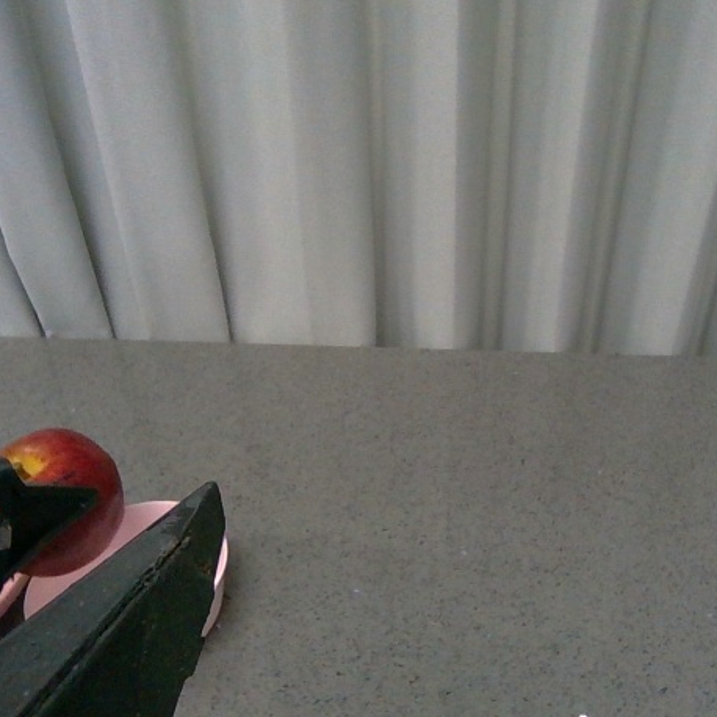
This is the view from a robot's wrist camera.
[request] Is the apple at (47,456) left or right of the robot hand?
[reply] Left
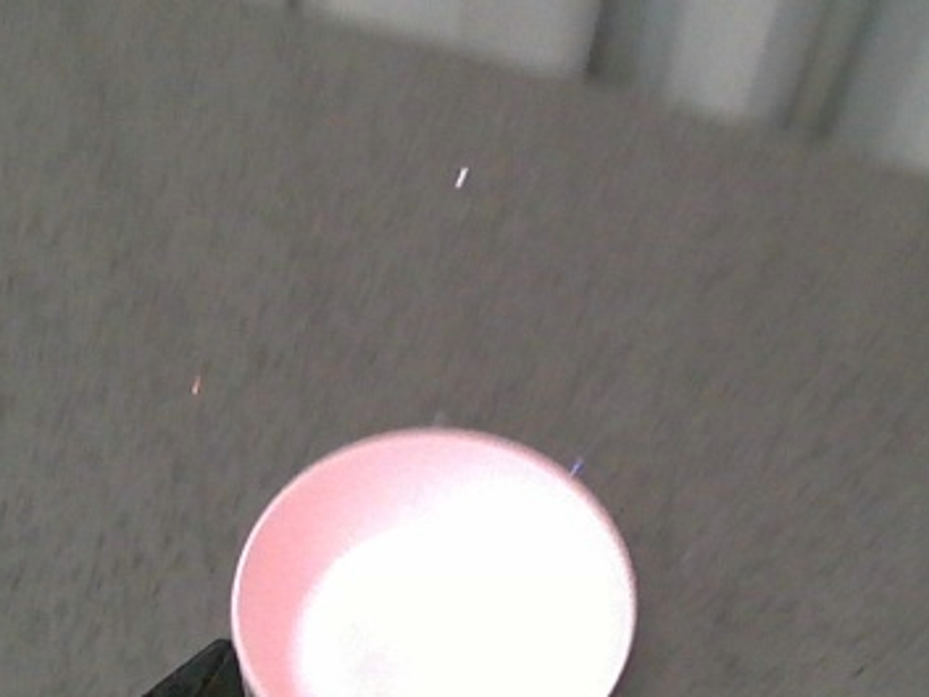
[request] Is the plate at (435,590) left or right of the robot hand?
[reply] Left
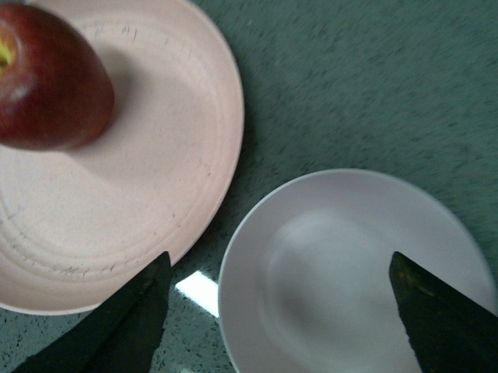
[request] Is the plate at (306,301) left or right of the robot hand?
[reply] Right
